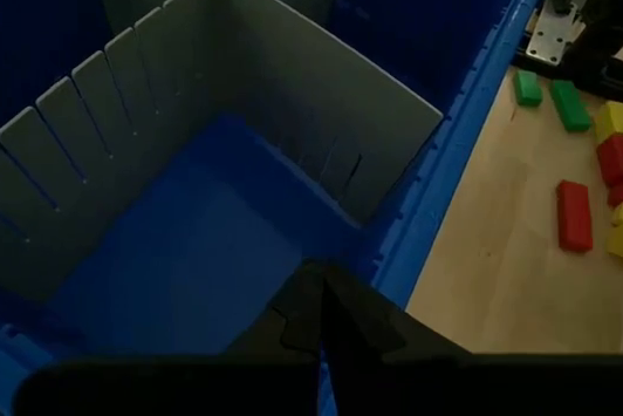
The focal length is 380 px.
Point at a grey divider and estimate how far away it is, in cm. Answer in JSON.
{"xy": [308, 69], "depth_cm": 34.1}
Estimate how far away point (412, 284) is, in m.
0.203
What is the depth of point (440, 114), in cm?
27.5
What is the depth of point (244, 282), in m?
0.392
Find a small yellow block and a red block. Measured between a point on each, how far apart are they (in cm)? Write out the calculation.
Small yellow block: at (615, 117), depth ≈ 51.3 cm
Red block: at (573, 209), depth ≈ 45.3 cm
Gap in the image plane ≈ 16.2 cm
Depth gap = 51.3 - 45.3 = 6.0 cm
Straight-line distance = √(gap in the image plane² + depth gap²) = √(16.2² + 6.0²) = 17.3 cm
